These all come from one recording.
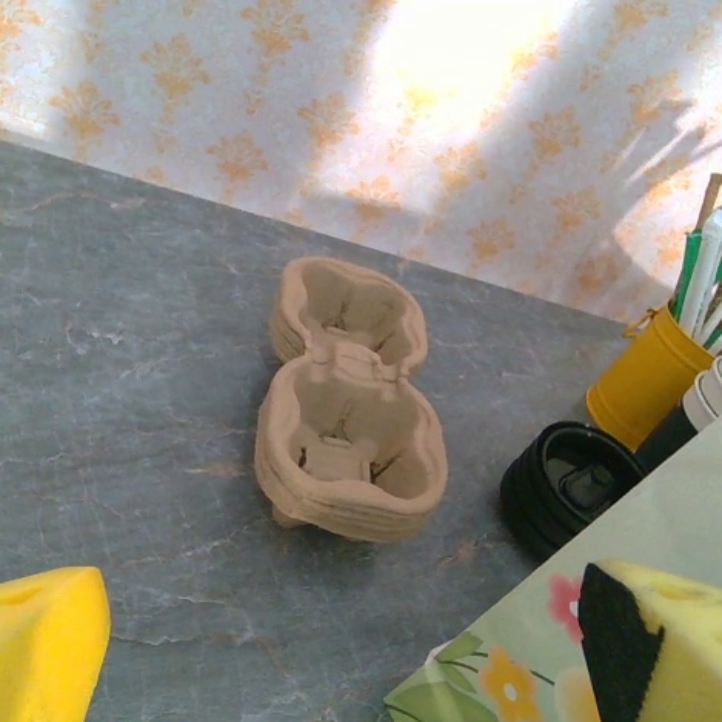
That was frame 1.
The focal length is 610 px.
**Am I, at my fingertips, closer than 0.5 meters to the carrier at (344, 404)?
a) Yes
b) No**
a) Yes

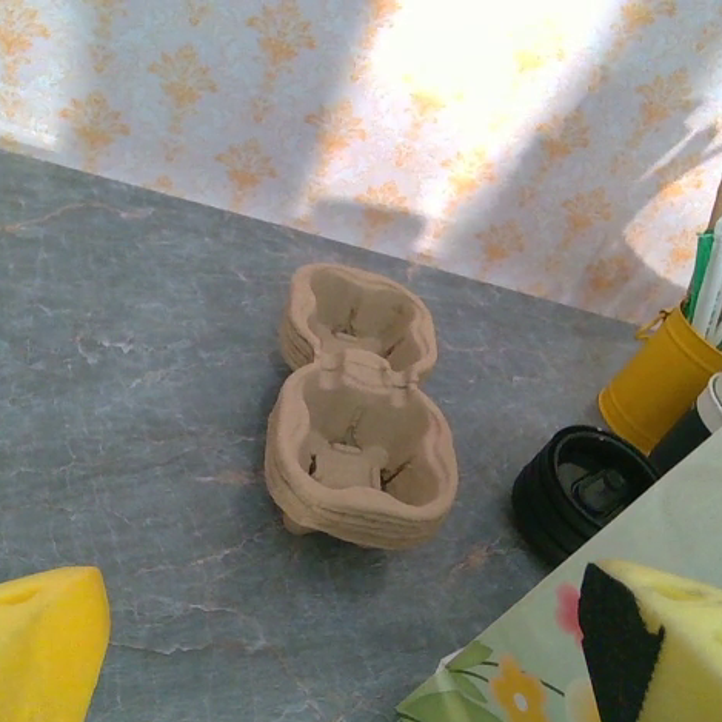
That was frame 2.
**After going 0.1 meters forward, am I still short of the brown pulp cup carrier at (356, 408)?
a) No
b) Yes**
b) Yes

